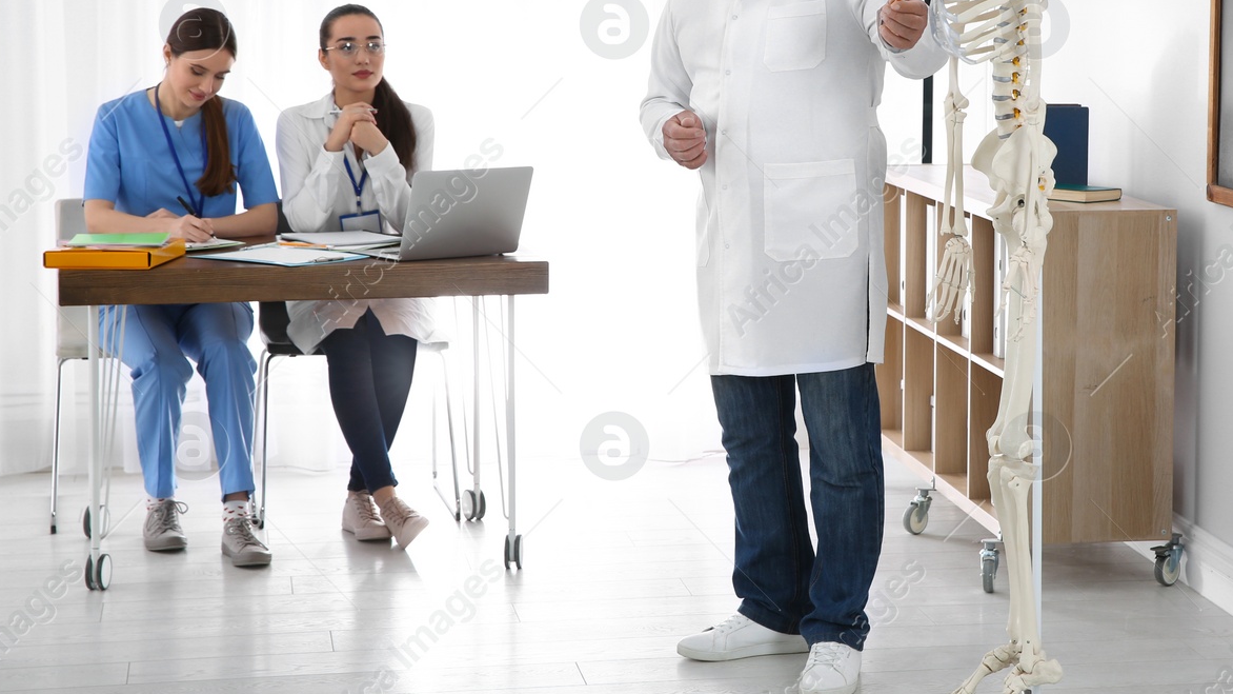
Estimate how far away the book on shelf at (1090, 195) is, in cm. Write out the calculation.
Opposite edges: (1049, 194), (1122, 194)
Physical size ≈ 16.4 cm
Size in pixels = 1122 - 1049 = 73 px
Focal length ≈ 1610 px
Distance = focal length × physical size / size in pixels = 1610 × 16.4 / 73 = 361.7 cm
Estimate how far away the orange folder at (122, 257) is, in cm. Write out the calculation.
Opposite edges: (43, 262), (184, 253)
Physical size ≈ 28.9 cm
Size in pixels = √((184 - 43)² + (262 - 253)²) = 141 px
Distance = focal length × physical size / size in pixels = 1610 × 28.9 / 141 = 330.0 cm
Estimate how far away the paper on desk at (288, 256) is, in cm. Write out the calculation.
Opposite edges: (189, 255), (366, 255)
Physical size ≈ 37.6 cm
Size in pixels = 366 - 189 = 177 px
Distance = focal length × physical size / size in pixels = 1610 × 37.6 / 177 = 342.0 cm
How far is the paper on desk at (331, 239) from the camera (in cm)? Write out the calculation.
Opposite edges: (277, 239), (401, 239)
Physical size ≈ 28.1 cm
Size in pixels = 401 - 277 = 124 px
Distance = focal length × physical size / size in pixels = 1610 × 28.1 / 124 = 364.8 cm
